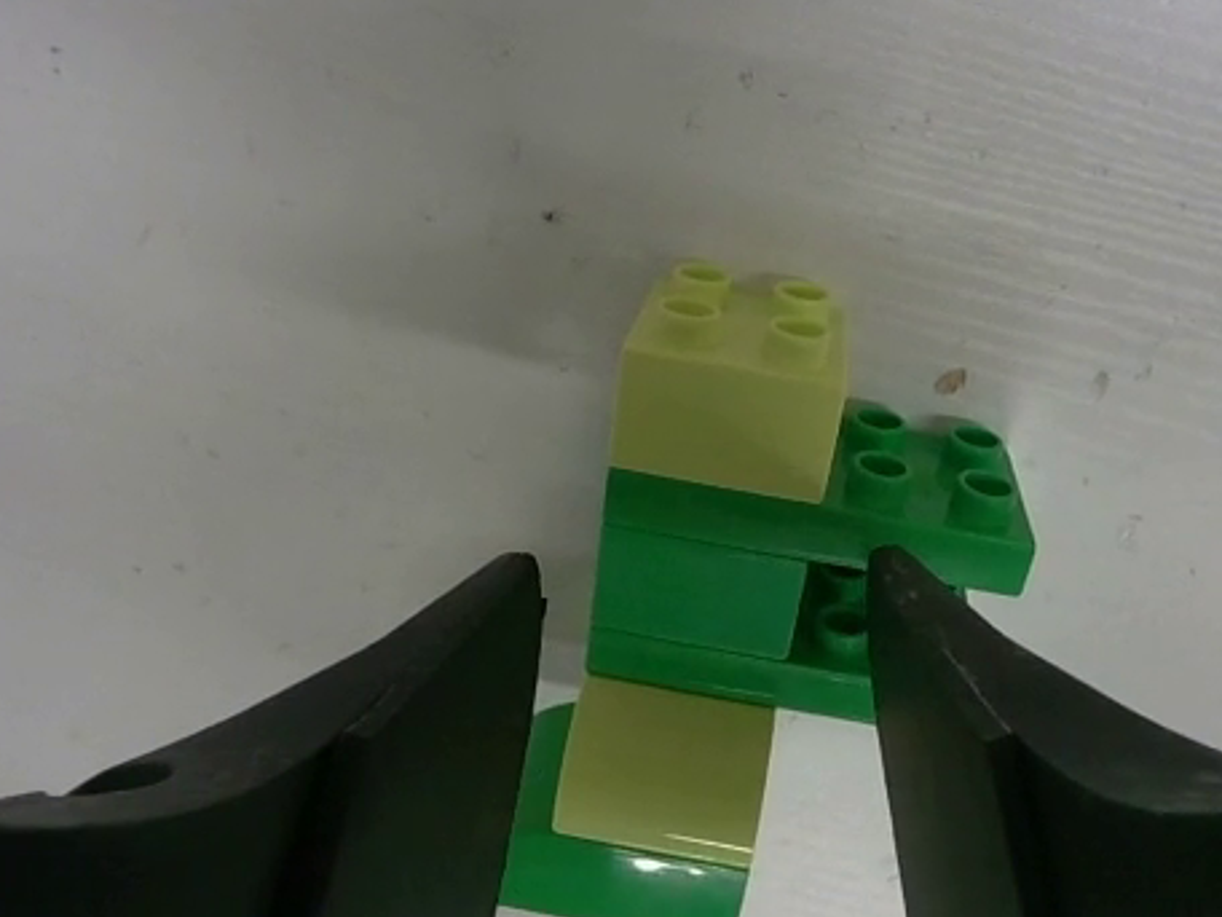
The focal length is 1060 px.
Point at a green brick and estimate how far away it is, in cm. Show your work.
Pixel: (671, 588)
Endpoints: (598, 576), (796, 611)
Size in pixels = sqrt((796 - 598)^2 + (611 - 576)^2) = 201 px
Physical size ≈ 3.1 cm
Distance from the camera = focal length * physical size / size in pixels = 1060 * 3.1 / 201 = 16.3 cm
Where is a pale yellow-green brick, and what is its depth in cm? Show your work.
Pixel: (730, 392)
Endpoints: (621, 359), (846, 398)
Size in pixels = sqrt((846 - 621)^2 + (398 - 359)^2) = 228 px
Physical size ≈ 3.1 cm
Distance from the camera = focal length * physical size / size in pixels = 1060 * 3.1 / 228 = 14.4 cm
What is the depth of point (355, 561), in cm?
20.3
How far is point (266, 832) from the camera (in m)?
0.06
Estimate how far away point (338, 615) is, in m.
0.21
